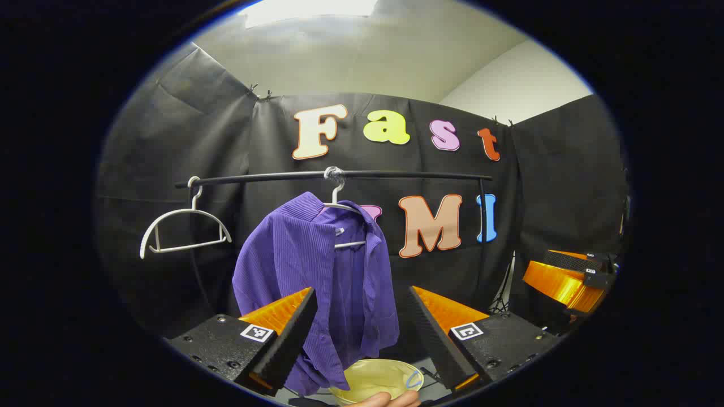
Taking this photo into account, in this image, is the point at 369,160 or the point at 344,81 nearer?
the point at 369,160

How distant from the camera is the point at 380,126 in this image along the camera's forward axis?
2.600 ft

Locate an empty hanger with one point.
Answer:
(184,229)

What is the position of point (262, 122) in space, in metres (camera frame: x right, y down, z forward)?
(-0.522, -0.504, 0.750)

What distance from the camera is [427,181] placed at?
769mm

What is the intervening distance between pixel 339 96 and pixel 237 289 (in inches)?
40.92

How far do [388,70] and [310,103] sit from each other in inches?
54.87

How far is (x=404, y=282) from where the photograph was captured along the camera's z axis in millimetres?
720

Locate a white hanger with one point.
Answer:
[337, 196]

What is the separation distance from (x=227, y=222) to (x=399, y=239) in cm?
71.5

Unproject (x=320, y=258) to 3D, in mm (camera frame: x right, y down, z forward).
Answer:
(-63, 89, 262)

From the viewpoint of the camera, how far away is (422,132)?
81.5 cm

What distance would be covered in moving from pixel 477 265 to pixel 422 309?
0.883 m

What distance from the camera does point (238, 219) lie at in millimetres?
632

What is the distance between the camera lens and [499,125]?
85.9cm

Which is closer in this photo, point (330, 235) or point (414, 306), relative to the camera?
point (414, 306)

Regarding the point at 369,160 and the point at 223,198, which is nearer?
the point at 223,198

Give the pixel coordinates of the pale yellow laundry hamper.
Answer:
[376,380]

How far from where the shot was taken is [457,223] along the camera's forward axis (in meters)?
0.751

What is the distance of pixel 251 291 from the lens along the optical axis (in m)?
0.195
